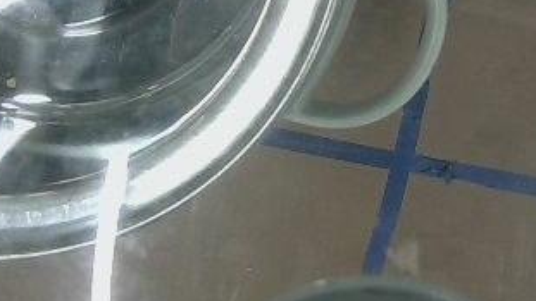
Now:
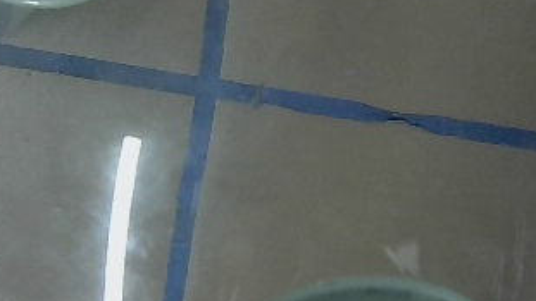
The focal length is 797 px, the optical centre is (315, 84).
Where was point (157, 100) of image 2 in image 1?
[357, 174]
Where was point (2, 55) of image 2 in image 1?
hidden
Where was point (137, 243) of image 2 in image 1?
out of view
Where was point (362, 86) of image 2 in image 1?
out of view
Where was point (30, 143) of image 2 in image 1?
[239, 213]
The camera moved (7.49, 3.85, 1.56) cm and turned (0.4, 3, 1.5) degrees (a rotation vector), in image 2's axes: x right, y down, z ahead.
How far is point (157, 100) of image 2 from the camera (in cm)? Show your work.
Same point in image 1: (357, 174)
Lens distortion: small
Without the rotation = (357, 174) rotated by (-0.4, -3, -1.5) degrees = (318, 179)
Disparity in x = 318 - 157 = 161 px
Pixels from centre = 318 - 315 = 3 px
Depth = (focal length * move right - pixels from centre * move ahead) / disparity = (797 * 7.49 - 3 * 1.56) / 161 = (5969.53 - 4.68) / 161 = 5964.85 / 161 = 37.0 cm
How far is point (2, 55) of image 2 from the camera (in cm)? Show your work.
Same point in image 1: hidden, so can't triangulate
Depth ~ 35.5 cm
